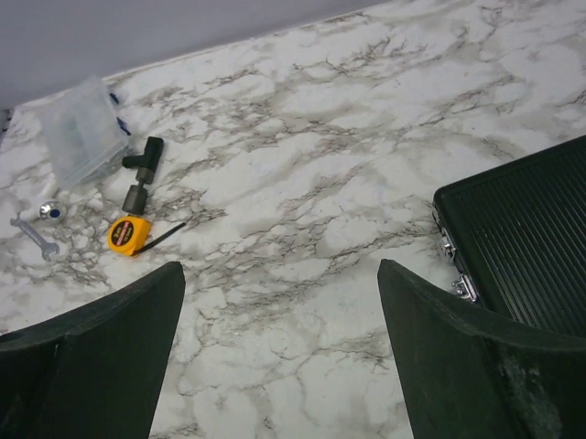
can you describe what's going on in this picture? a pale, veined marble-look surface has a few tools and small items grouped on the left, next to a clear plastic item. a dark ridged case with metal latches sits on the right. two dark gripper fingers poke in from the bottom, and they don't seem to be holding anything.
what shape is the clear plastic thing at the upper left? roughly rectangular
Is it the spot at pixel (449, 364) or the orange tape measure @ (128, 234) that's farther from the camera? the orange tape measure @ (128, 234)
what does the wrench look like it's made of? shiny silver metal
